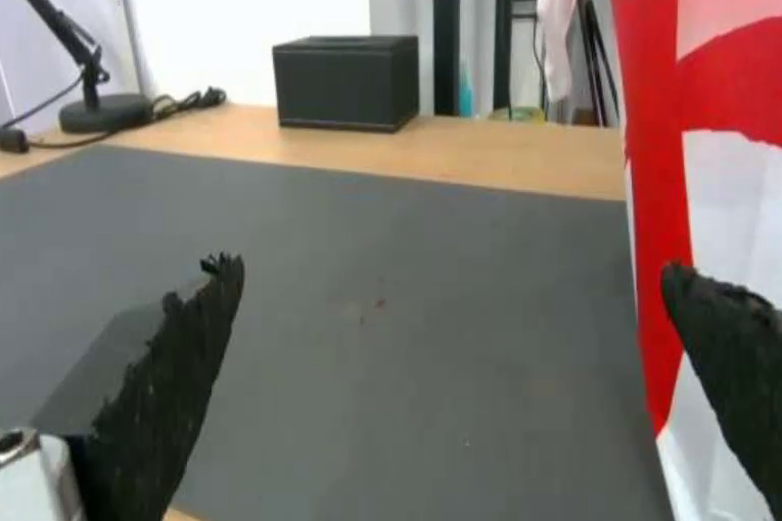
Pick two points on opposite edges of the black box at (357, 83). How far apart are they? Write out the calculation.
True size ≈ 22.6 cm
Opposite edges: (276, 83), (418, 83)
Apparent size = 418 - 276 = 142 px
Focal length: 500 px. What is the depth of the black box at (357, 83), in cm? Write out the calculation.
Distance from the camera = focal length × true size / apparent size = 500 × 22.6 / 142 = 79.6 cm
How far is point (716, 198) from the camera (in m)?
0.185
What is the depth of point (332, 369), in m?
0.331
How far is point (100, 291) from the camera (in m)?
0.418
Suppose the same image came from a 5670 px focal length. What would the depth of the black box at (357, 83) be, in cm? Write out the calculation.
Distance from the camera = focal length × true size / apparent size = 5670 × 22.6 / 142 = 902.4 cm
